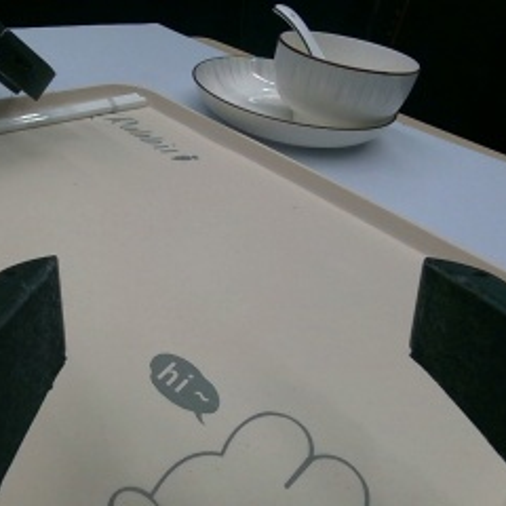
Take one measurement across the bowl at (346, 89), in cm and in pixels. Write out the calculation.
Physical span ~ 10.7 cm
Edge pixels: (274, 70), (409, 92)
Span in pixels = sqrt((409 - 274)**2 + (92 - 70)**2) = 137 px
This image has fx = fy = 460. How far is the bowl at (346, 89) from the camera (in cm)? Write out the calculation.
Distance from the camera = focal length * physical span / span in pixels = 460 * 10.7 / 137 = 35.9 cm
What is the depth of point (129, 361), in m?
0.182
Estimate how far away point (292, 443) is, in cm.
16.2
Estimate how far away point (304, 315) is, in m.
0.216
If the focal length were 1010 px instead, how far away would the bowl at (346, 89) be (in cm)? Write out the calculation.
Distance from the camera = focal length * physical span / span in pixels = 1010 * 10.7 / 137 = 78.9 cm
